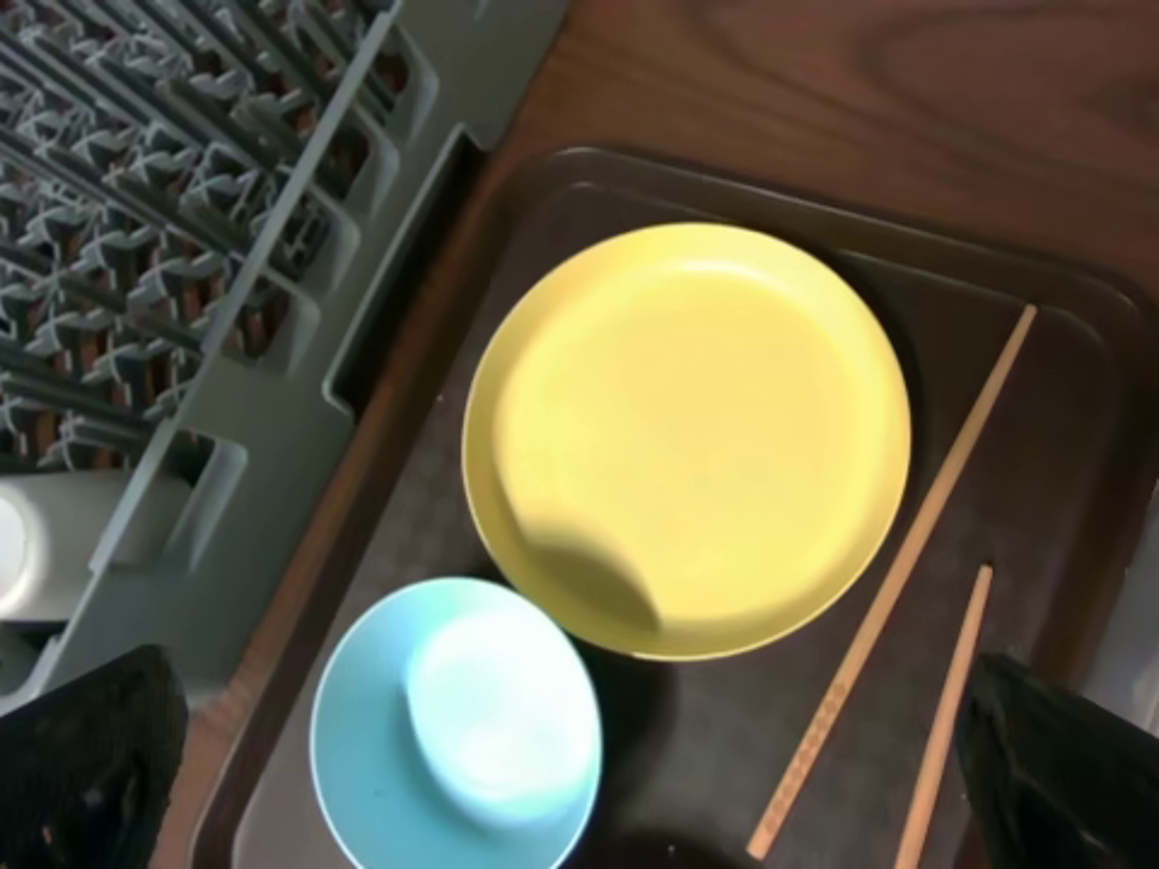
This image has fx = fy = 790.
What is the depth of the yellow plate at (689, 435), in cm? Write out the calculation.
Real size ≈ 18.6 cm
Edges: (531, 286), (840, 595)
Apparent size = √((840 − 531)² + (595 − 286)²) = 437 px
Depth = focal length × real size / apparent size = 790 × 18.6 / 437 = 33.6 cm
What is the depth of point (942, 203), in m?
0.34
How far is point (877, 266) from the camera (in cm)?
33.6
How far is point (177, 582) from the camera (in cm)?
33.3
